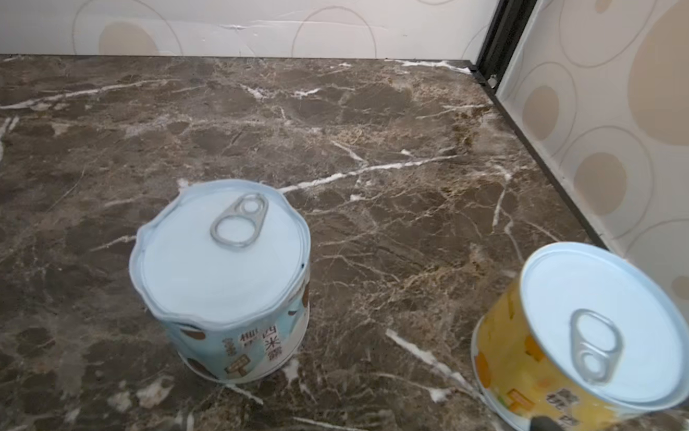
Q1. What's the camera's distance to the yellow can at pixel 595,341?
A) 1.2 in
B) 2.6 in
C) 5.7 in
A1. C)

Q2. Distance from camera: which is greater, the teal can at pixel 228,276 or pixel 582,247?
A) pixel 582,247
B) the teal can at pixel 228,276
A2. A)

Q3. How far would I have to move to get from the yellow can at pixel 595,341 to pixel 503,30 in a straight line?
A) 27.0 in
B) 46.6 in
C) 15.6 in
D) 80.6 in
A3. C)

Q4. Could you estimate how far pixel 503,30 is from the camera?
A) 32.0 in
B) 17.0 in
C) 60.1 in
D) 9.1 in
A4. B)

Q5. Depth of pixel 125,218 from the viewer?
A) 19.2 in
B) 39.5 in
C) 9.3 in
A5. C)

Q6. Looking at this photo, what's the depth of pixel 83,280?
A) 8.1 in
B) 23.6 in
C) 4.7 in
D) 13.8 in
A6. A)

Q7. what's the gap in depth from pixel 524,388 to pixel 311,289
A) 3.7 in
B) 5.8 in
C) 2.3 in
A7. C)

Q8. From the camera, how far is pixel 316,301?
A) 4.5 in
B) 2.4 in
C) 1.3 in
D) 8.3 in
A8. D)

